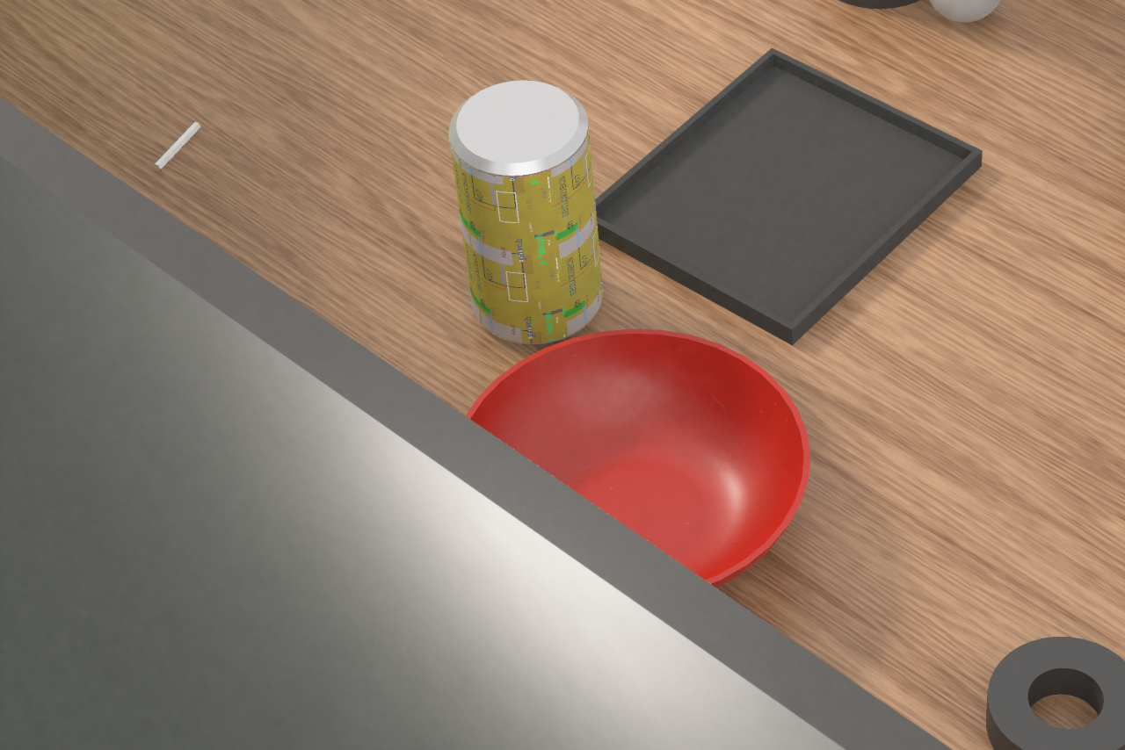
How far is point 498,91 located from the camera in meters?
1.330

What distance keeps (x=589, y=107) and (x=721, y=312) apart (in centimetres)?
17.0

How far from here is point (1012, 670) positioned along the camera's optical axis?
1206 millimetres

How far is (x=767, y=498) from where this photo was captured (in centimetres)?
128.4

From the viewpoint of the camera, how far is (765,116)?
1.482 meters

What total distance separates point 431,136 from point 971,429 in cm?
34.8

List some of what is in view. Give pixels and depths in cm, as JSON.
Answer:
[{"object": "tray", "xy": [782, 193], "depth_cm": 144.1}]

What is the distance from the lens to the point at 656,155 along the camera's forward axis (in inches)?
57.32

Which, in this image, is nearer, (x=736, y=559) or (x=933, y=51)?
(x=736, y=559)

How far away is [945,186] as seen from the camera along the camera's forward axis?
1.425 meters

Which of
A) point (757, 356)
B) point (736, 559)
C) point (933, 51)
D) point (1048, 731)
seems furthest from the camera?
point (933, 51)

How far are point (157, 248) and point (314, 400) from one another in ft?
0.278

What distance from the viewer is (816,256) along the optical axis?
4.620ft

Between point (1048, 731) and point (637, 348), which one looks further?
point (637, 348)

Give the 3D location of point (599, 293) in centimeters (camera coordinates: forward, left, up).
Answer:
(138.7, -1.9, 4.0)

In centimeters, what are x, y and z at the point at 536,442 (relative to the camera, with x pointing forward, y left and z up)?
(132.1, 1.2, -3.2)

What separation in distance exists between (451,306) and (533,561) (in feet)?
1.760

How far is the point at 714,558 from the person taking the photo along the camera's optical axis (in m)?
1.276
